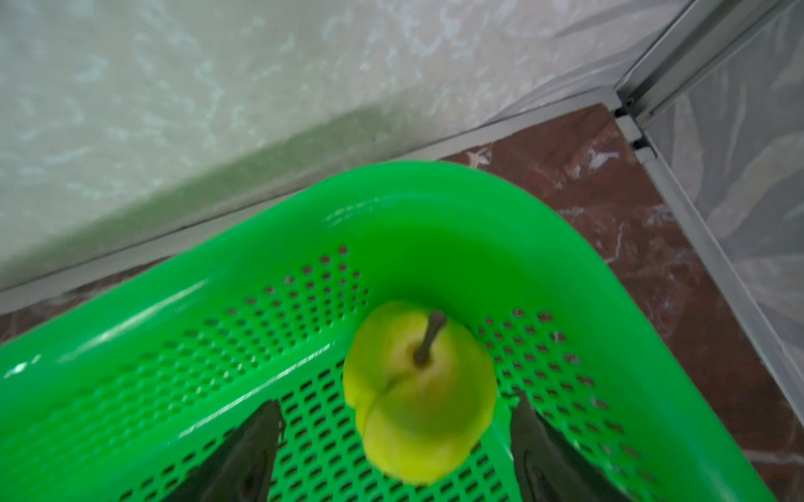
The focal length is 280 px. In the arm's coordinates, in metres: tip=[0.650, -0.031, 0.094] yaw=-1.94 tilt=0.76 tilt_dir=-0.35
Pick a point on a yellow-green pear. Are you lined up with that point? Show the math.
Yellow-green pear: pixel (417, 391)
Going straight down, the gripper lands at: (395, 403)
Error right in the image ≈ 0.009 m
Error up in the image ≈ 0.005 m
Image right, in the arm's axes = (cos(yaw), sin(yaw)) = (cos(-1.94), sin(-1.94)) = (-0.361, -0.933)
Image up, in the arm's axes = (-sin(yaw), cos(yaw)) = (0.933, -0.361)
Move = error right * image right + error up * image up = 0.009 * (-0.361, -0.933) + 0.005 * (0.933, -0.361) = (0.001, -0.010) m
Target = tip + move = (0.650, -0.031) + (0.001, -0.010) = (0.651, -0.041) m
Length of the move = sqrt(0.001^2 + (-0.010)^2) = 0.010 m
Lined up (within 0.02 m)? 0.010 < 0.02, so yes
